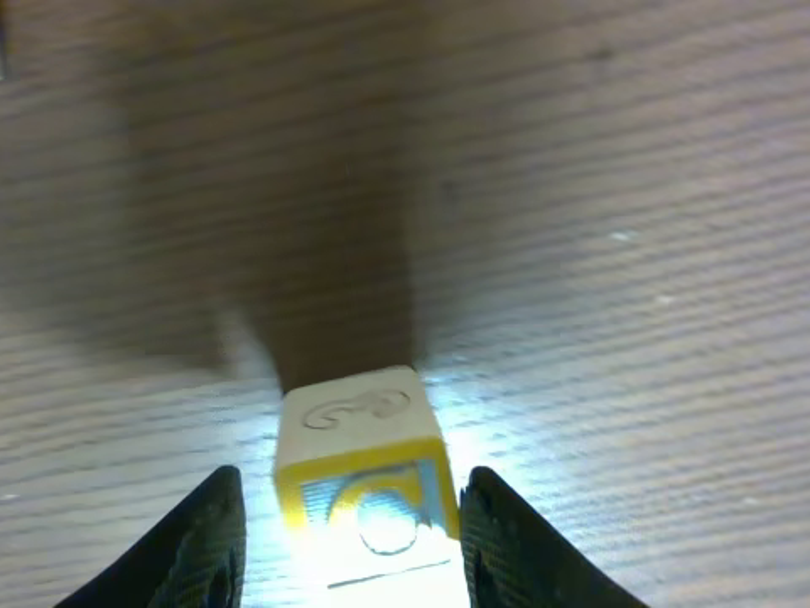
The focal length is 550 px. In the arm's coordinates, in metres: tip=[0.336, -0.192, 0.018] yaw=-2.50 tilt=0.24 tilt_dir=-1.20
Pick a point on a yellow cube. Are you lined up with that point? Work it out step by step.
Yellow cube: at (367, 490)
Where the gripper would land: (342, 499)
Offset right in the image: about 0.004 m
Offset up in the image: about 0.005 m
Image right, in the arm's axes = (cos(yaw), sin(yaw)) = (cos(-2.50), sin(-2.50)) = (-0.801, -0.598)
Image up, in the arm's axes = (-sin(yaw), cos(yaw)) = (0.598, -0.801)
Move = offset right * image right + offset up * image up = 0.004 * (-0.801, -0.598) + 0.005 * (0.598, -0.801) = (0.000, -0.006) m
Goal = tip + move = (0.336, -0.192) + (0.000, -0.006) = (0.336, -0.198) m
Length of the move = sqrt(0.000^2 + (-0.006)^2) = 0.006 m
Lined up (within 0.02 m)? 0.006 < 0.02, so yes
